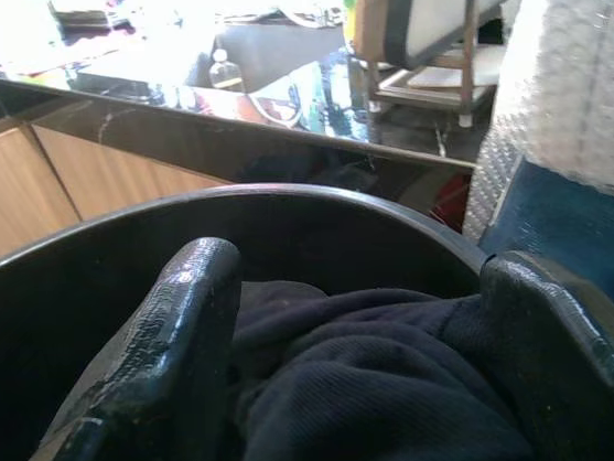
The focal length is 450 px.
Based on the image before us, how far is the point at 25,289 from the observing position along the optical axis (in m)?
0.231

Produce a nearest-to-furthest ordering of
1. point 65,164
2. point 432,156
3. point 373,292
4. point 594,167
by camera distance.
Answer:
point 373,292 → point 594,167 → point 432,156 → point 65,164

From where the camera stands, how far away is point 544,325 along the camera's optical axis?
0.246 feet

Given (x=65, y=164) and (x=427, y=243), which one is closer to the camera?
(x=427, y=243)

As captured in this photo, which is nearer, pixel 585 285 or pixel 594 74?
pixel 585 285

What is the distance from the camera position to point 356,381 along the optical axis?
94mm

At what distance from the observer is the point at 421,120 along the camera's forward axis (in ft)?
1.444

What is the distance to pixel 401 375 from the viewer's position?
100 millimetres

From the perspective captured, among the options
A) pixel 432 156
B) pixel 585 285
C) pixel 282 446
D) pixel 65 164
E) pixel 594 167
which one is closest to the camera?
pixel 585 285

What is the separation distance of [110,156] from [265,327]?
79.8 centimetres

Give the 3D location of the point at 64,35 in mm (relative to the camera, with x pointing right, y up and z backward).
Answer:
(-573, 460, -1064)

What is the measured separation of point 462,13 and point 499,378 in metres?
0.358

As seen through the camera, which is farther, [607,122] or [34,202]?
[34,202]

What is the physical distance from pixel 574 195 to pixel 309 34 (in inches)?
29.85

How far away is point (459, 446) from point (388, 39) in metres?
0.326

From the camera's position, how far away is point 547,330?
0.244 ft

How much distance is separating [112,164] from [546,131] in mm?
822

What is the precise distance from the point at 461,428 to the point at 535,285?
0.107 ft

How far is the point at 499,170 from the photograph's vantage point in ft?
0.984

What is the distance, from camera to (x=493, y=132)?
0.955ft

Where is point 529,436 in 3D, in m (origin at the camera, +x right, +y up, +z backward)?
(0.042, -0.039, -0.083)

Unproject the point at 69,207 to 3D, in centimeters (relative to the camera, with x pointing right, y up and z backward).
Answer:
(-54.5, 5.2, -104.8)

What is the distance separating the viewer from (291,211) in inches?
9.27
